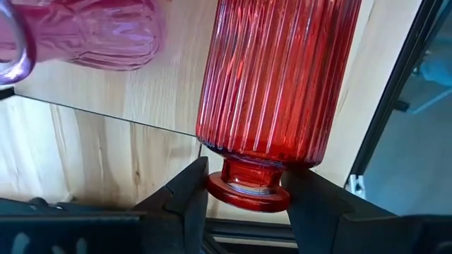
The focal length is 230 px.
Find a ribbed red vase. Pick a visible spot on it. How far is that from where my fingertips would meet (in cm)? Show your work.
Where the fingertips would meet: pixel (248, 169), depth ≈ 11.0 cm
Ribbed red vase: pixel (281, 39), depth ≈ 7.6 cm
Ahead = object depth − fingertip depth = 7.6 − 11.0 = -3.4 cm
Right of the fingertips ≈ 0.8 cm
Down from the fingertips ≈ -4.9 cm
Straight-line distance = √(ahead² + right² + down²) = √((-3.4)² + 0.8² + (-4.9)²) = 6.0 cm
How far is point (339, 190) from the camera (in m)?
0.072
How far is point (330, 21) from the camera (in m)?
0.077
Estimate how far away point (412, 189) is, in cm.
136.3
